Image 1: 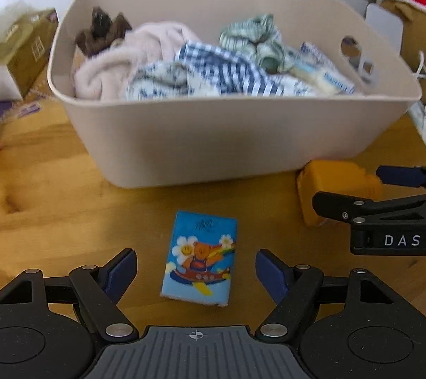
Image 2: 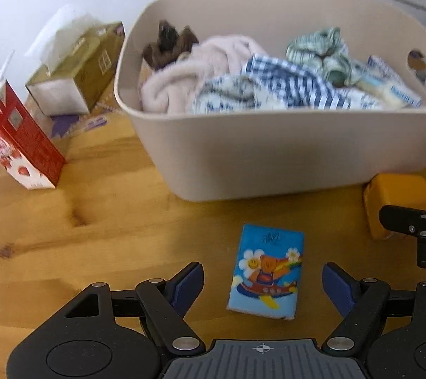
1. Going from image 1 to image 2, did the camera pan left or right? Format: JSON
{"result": "left"}
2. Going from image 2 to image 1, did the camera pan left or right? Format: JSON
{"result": "right"}
